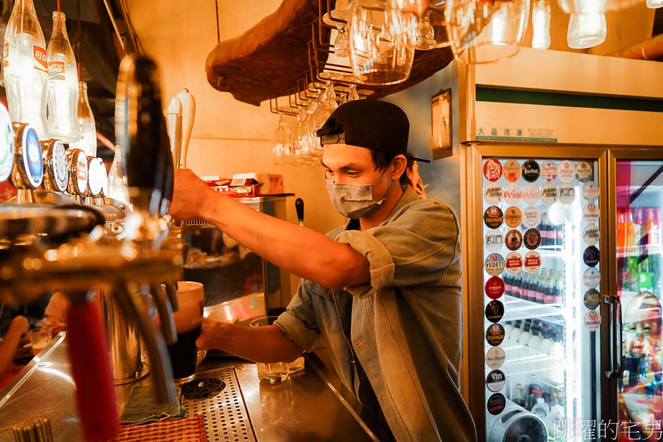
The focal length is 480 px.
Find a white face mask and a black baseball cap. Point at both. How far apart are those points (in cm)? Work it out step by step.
White face mask: at (355, 198), depth ≈ 113.9 cm
Black baseball cap: at (369, 127), depth ≈ 108.6 cm
Offset in the image plane ≈ 15.9 cm
Depth offset = 113.9 − 108.6 = 5.3 cm
Straight-line distance = √(offset in the image plane² + depth offset²) = √(15.9² + 5.3²) = 16.8 cm
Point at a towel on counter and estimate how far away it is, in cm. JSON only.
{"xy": [149, 407], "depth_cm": 91.8}
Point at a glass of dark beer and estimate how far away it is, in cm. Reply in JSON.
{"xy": [186, 330], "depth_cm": 81.8}
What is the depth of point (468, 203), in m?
1.628
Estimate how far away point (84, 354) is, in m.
0.353
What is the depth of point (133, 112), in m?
0.390
